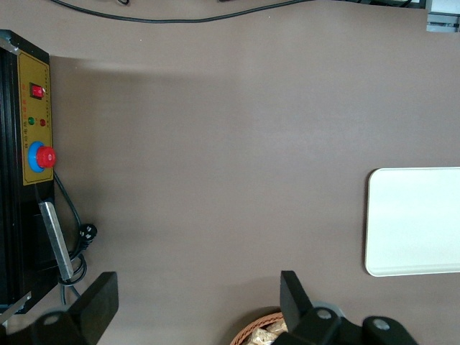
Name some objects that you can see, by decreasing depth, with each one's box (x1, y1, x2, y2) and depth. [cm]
1. white rectangular tray: [365, 167, 460, 277], 65.2 cm
2. wrapped snack: [267, 320, 288, 336], 60.9 cm
3. brown wicker basket: [230, 313, 283, 345], 60.4 cm
4. black control box: [0, 30, 58, 313], 44.6 cm

